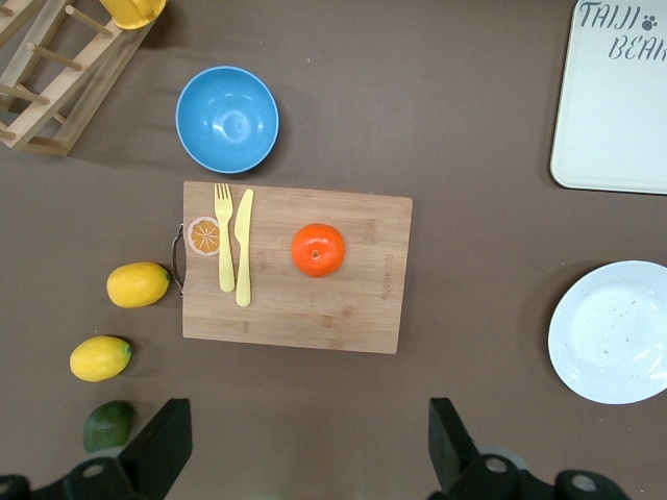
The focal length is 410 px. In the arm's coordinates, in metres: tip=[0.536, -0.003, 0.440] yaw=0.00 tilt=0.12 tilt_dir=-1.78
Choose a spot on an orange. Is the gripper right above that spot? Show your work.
Orange: pixel (318, 244)
Spot straight below the gripper: (336, 242)
Error right in the image ≈ -0.023 m
Error up in the image ≈ -0.001 m
Image right, in the arm's axes = (cos(yaw), sin(yaw)) = (cos(0.00), sin(0.00)) = (1.000, 0.000)
Image up, in the arm's axes = (-sin(yaw), cos(yaw)) = (0.000, 1.000)
Move = error right * image right + error up * image up = -0.023 * (1.000, 0.000) + (-0.001) * (0.000, 1.000) = (-0.023, -0.001) m
Target = tip + move = (0.536, -0.003) + (-0.023, -0.001) = (0.513, -0.004) m
Length of the move = sqrt((-0.023)^2 + (-0.001)^2) = 0.023 m
Lined up (within 0.02 m)? 0.023 >= 0.02, so no
